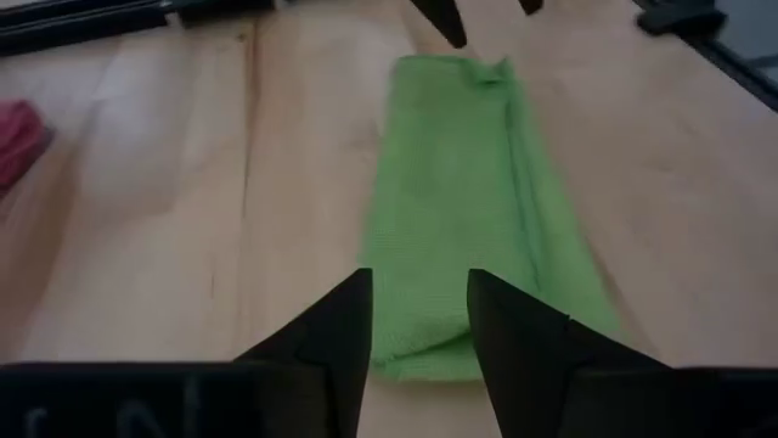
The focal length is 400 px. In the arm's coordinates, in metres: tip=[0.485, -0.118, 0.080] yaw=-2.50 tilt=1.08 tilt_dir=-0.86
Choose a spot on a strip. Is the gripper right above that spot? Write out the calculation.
Strip: at (426, 354)
Where the gripper would land: (438, 391)
Offset right in the image: about -0.005 m
Offset up in the image: about 0.012 m
Image right, in the arm's axes = (cos(yaw), sin(yaw)) = (cos(-2.50), sin(-2.50)) = (-0.801, -0.598)
Image up, in the arm's axes = (-sin(yaw), cos(yaw)) = (0.598, -0.801)
Move = offset right * image right + offset up * image up = -0.005 * (-0.801, -0.598) + 0.012 * (0.598, -0.801) = (0.011, -0.007) m
Target = tip + move = (0.485, -0.118) + (0.011, -0.007) = (0.496, -0.125) m
Distance to move = sqrt(0.011^2 + (-0.007)^2) = 0.013 m
Lined up (within 0.02 m)? 0.013 < 0.02, so yes
